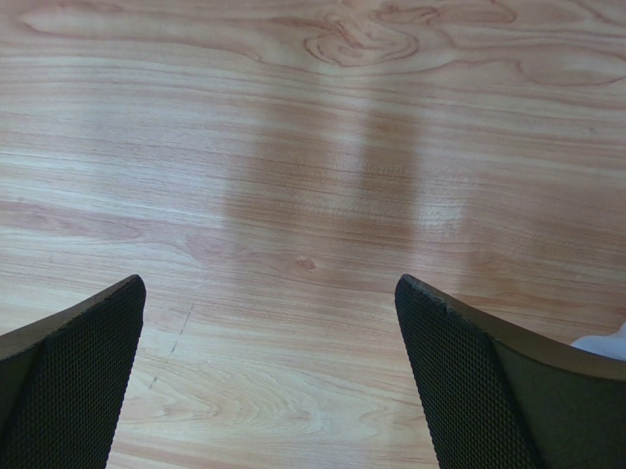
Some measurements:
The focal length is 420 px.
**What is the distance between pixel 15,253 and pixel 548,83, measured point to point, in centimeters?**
approx 26.1 cm

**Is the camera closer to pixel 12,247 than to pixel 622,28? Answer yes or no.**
no

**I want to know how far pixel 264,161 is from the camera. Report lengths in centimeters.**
18.9 cm.

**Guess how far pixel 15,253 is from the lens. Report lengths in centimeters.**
20.3 cm, roughly.

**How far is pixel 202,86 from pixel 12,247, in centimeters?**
They're about 13.1 cm apart.

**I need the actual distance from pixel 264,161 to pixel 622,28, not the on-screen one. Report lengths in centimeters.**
Estimated: 15.0 cm.

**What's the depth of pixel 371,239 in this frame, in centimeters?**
It's about 20.0 cm away.

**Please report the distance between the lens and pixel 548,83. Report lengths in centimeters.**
It's about 18.0 cm away.

